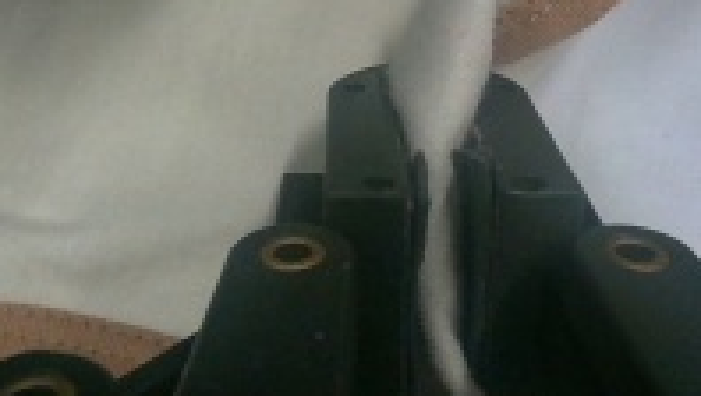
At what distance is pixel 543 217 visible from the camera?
76 millimetres

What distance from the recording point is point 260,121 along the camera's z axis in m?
0.103

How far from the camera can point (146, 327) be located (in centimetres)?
9.3

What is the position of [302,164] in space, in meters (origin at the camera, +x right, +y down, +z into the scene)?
(-0.006, -0.005, 0.100)

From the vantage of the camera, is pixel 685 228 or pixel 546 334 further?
pixel 685 228

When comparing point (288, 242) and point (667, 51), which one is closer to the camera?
point (288, 242)

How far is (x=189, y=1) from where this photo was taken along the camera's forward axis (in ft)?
0.368

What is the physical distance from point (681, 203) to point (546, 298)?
4.1cm

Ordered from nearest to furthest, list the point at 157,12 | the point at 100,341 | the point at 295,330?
the point at 295,330
the point at 100,341
the point at 157,12

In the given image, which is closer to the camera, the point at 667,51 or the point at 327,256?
the point at 327,256

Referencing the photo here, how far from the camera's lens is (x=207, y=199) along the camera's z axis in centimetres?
9.9

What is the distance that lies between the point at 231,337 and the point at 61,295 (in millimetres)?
43

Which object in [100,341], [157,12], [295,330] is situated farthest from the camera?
[157,12]

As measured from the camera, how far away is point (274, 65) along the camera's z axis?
107 millimetres

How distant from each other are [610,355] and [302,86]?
0.057 meters

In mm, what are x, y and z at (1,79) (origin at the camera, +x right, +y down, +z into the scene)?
(-51, -17, 110)

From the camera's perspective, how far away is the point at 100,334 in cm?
9.1

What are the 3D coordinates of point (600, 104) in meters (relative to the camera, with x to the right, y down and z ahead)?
(0.037, -0.014, 0.115)

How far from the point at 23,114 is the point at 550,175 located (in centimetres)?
7.2

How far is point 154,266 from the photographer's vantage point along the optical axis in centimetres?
9.6

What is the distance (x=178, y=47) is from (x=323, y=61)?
0.069 ft

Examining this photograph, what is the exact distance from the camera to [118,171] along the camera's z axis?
10.1 cm

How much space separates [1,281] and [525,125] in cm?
6.6
